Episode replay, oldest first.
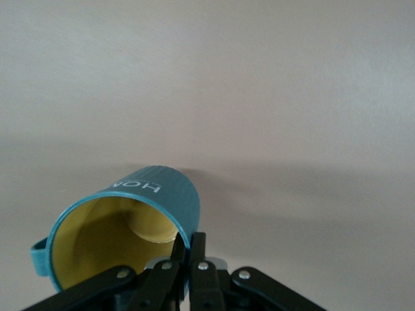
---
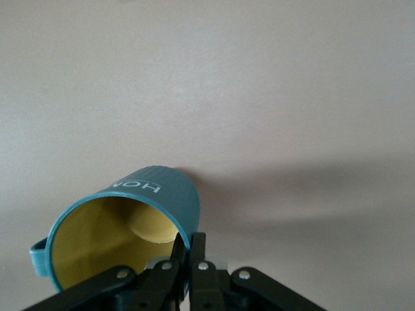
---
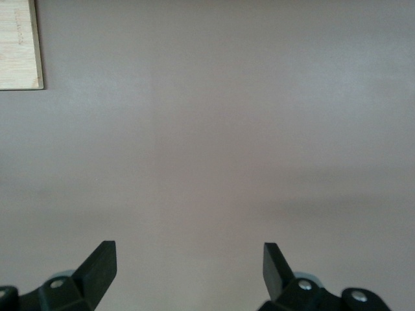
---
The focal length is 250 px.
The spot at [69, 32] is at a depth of 52 centimetres.
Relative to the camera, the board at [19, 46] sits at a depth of 51 centimetres.
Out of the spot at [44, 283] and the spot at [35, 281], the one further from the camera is the spot at [35, 281].
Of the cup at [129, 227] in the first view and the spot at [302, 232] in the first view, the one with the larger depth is the spot at [302, 232] in the first view.
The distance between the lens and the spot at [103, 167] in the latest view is 56 centimetres.
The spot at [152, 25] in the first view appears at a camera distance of 25 centimetres.
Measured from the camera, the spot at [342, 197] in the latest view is 57 centimetres away.
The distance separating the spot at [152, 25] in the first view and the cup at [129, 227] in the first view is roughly 19 centimetres.
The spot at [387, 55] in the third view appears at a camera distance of 52 centimetres.
